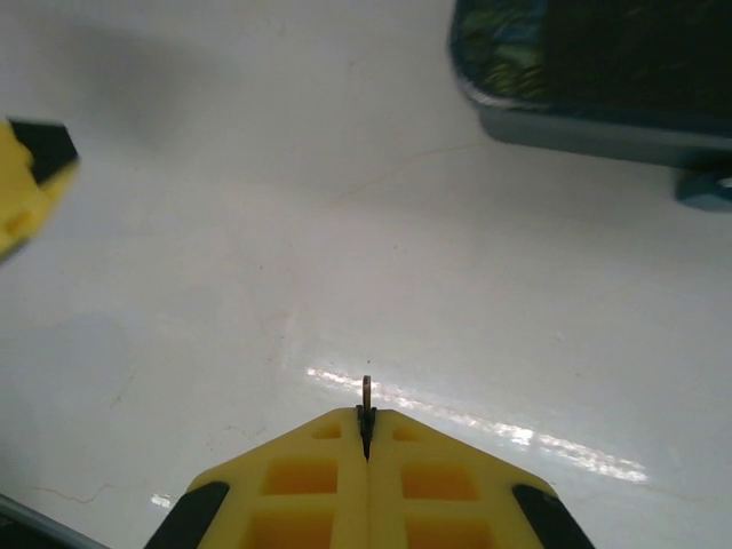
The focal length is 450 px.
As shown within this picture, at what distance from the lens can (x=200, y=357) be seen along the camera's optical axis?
0.223 m

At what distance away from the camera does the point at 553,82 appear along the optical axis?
9.5 centimetres

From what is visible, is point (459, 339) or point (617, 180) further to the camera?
point (459, 339)

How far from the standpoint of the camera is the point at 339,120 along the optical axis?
0.608 feet

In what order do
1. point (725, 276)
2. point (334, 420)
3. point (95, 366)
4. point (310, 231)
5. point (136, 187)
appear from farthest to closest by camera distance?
point (95, 366) → point (136, 187) → point (310, 231) → point (725, 276) → point (334, 420)

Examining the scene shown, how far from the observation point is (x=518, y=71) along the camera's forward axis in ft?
0.316

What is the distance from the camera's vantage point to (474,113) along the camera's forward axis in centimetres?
17.0

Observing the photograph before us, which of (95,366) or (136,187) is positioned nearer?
(136,187)

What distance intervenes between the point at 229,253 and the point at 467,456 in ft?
0.538

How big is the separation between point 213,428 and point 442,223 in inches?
6.02

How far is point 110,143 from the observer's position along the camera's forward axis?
8.71 inches

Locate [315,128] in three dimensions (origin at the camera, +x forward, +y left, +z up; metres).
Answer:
(0.189, 0.020, 0.061)

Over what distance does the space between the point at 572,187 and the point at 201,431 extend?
20.6 centimetres

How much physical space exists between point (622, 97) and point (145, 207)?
8.11 inches

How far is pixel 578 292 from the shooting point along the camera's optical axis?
16.8cm

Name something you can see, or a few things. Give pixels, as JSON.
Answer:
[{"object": "key", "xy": [366, 392]}]

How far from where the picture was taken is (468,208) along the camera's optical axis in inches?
6.90

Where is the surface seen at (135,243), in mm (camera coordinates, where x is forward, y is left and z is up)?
(225, 115, 16)
